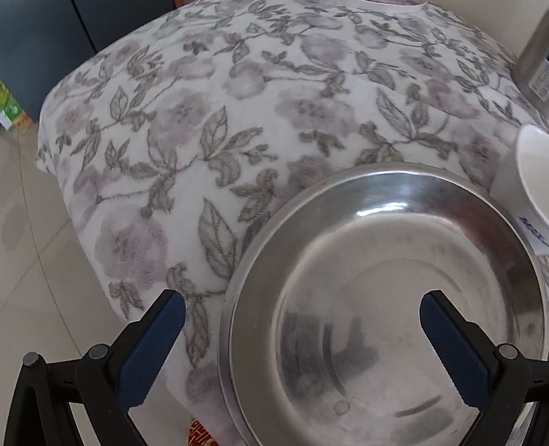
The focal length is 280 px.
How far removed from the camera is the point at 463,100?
0.774ft

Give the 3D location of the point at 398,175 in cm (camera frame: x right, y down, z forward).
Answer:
(8.3, -3.2, 17.3)

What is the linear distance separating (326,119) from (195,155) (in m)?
0.118

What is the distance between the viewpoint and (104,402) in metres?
0.048

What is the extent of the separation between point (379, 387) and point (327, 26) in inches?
15.84

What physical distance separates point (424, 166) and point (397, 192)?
2.7 centimetres

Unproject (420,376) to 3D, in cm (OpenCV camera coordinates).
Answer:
(9.7, 10.7, 15.0)

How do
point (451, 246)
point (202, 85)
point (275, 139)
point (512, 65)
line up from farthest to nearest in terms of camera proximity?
point (512, 65) > point (202, 85) > point (275, 139) > point (451, 246)

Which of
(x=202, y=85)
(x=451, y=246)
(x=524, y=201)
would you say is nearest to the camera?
(x=524, y=201)

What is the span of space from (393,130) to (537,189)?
179 mm

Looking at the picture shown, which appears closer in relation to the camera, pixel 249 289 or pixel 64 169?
pixel 249 289

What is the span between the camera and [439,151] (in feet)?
0.707

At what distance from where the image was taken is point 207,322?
0.568 ft

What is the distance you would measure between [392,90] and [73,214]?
336 millimetres

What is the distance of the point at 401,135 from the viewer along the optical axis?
223 millimetres

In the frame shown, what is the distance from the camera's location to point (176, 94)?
255mm

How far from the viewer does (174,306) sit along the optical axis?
0.102 m

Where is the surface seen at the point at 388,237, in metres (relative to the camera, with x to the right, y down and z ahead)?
(0.082, 0.011, 0.189)

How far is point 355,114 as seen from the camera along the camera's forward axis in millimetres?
233

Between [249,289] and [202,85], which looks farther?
[202,85]

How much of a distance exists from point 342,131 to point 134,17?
126.8 cm

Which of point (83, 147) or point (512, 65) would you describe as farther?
point (512, 65)

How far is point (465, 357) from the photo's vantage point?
2.49 inches
